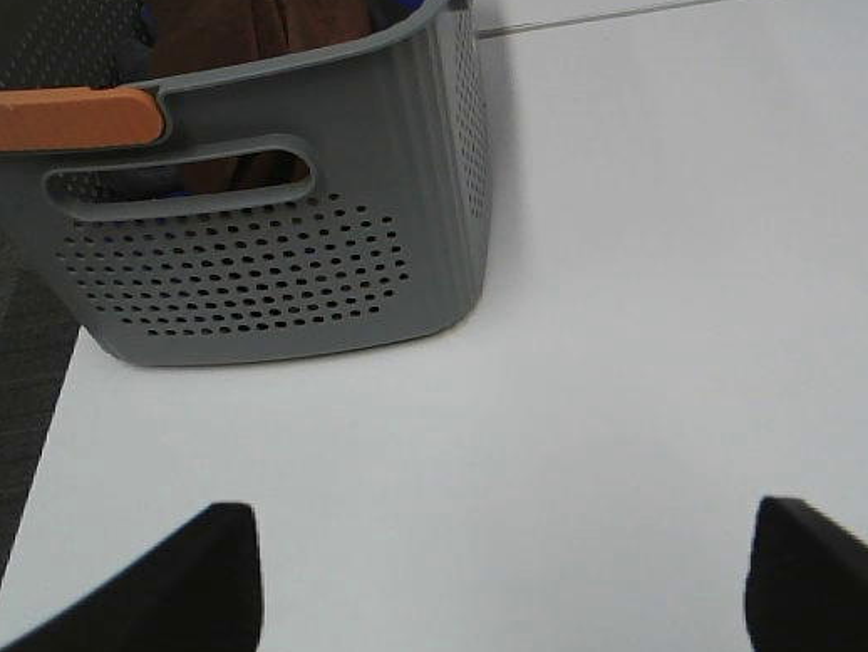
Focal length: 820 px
**Would a 53 centimetres advance of the TCP along its approach vector fall short of the orange handle at pixel x=49, y=118? (Y/N)**
N

**Tell me which way, left or right, the TCP should go for the orange handle at pixel x=49, y=118.**
Left

